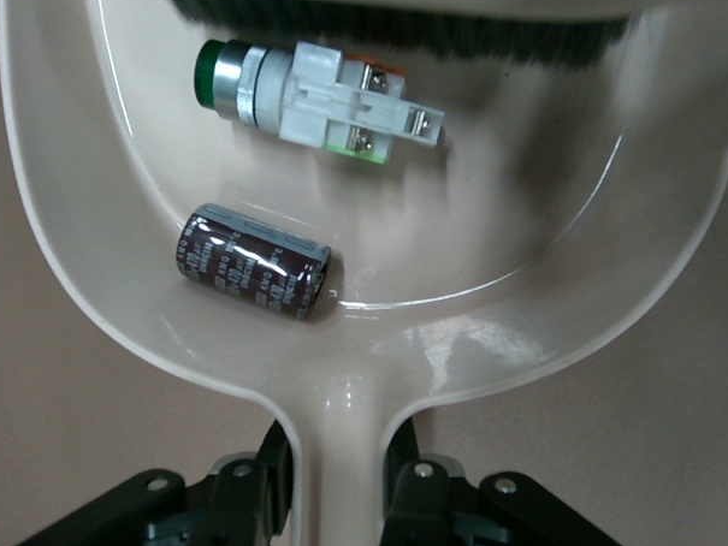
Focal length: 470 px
- I want to know how far the dark cylinder seen at (x=255, y=262) is from the camera. (in centimeters) Roughly is fine. Number only.
= 18
- Find the distance between the dustpan seen at (x=490, y=259) and the camera. (in centimeters) Roughly is fine. Number only.
= 20
